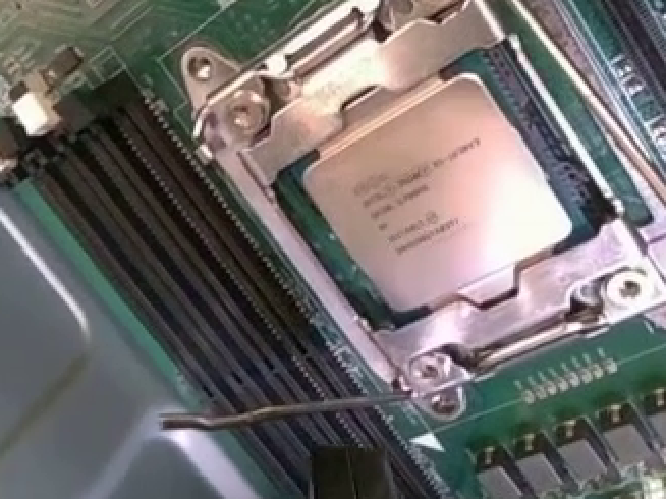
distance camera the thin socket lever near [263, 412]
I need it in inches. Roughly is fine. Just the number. 8
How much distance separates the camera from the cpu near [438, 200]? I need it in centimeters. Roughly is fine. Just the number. 16
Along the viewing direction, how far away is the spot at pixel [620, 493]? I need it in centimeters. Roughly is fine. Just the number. 19
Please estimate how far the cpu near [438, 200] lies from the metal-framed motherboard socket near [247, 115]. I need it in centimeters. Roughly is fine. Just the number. 4
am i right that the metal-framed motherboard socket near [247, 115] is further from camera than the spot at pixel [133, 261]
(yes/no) No.
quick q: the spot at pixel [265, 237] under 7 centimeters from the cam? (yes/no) No.
